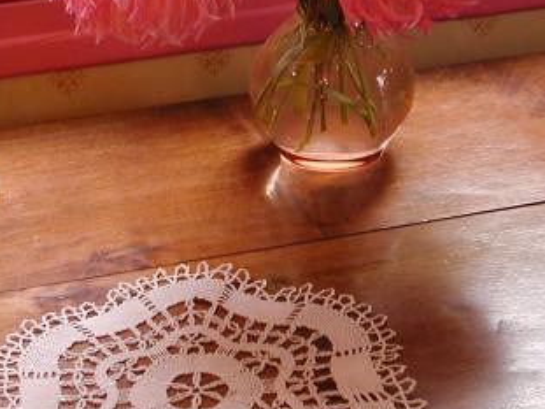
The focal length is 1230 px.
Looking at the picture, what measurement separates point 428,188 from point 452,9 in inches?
9.2

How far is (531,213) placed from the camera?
1.08 meters

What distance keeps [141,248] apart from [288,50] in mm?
217

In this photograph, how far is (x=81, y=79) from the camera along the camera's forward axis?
1285 mm

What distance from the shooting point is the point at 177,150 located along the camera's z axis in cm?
120

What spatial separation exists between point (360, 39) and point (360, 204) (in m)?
0.15

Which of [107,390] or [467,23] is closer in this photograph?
[107,390]

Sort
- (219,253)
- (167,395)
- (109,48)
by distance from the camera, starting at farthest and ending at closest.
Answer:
(109,48), (219,253), (167,395)

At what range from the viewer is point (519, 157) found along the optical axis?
1.18 metres

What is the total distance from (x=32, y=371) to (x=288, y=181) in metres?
0.34

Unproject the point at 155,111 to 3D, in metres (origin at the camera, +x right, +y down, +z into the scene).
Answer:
(-0.12, -0.10, 1.29)

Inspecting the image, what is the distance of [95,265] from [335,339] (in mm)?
224

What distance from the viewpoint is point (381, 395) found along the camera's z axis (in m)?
0.86

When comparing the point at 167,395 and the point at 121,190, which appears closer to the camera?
the point at 167,395

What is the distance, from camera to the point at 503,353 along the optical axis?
90cm

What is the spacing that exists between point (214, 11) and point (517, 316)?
1.09ft

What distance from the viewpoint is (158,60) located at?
130 cm

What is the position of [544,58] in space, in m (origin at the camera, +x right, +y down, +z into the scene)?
(0.31, -0.16, 1.38)

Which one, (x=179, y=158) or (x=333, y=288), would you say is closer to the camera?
(x=333, y=288)

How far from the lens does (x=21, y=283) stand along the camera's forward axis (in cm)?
100

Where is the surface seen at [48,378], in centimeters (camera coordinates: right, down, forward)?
(-16, 12, 88)

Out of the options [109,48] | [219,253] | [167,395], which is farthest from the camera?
[109,48]

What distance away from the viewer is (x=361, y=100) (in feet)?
3.54
